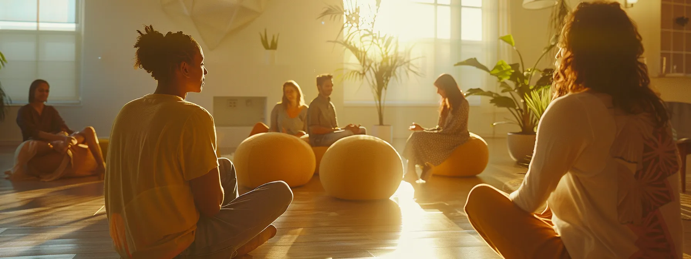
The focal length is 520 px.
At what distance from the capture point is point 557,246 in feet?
4.86

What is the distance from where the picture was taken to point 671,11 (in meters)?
8.56

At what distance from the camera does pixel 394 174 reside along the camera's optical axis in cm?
377

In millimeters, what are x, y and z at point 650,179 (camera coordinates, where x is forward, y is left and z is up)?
(1370, -798, -130)

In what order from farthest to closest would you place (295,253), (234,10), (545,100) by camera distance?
(234,10), (545,100), (295,253)

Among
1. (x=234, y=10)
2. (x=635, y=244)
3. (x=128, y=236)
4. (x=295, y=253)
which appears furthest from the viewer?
(x=234, y=10)

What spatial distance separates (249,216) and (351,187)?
175 cm

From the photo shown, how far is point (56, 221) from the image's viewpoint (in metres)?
3.07

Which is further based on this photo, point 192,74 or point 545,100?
point 545,100

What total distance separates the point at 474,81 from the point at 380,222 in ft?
23.5

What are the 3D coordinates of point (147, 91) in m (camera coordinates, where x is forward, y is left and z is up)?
(8.16, 3.09, 0.59)

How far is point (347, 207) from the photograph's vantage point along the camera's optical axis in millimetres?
3555

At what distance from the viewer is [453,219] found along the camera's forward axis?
3.21 m

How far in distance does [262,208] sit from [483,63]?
8.31m

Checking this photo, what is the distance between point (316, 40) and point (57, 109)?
13.7ft

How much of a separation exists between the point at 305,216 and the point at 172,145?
1.68 meters

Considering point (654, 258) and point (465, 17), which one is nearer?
point (654, 258)

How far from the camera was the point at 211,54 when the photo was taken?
8.36m

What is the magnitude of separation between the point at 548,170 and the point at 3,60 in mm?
8248

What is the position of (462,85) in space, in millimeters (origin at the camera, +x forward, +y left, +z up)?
(9750, -2188, 823)

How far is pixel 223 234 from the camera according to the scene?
75.8 inches

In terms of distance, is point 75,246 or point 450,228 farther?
point 450,228

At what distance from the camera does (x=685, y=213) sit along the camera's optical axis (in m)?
3.38
